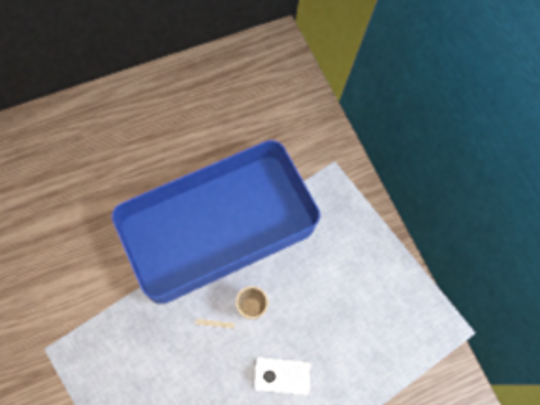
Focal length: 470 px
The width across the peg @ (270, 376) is 2.2 cm.
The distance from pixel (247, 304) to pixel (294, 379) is 13.5 cm.
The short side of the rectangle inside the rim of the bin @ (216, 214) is 16.0 cm.
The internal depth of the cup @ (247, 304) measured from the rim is 4.8 cm.
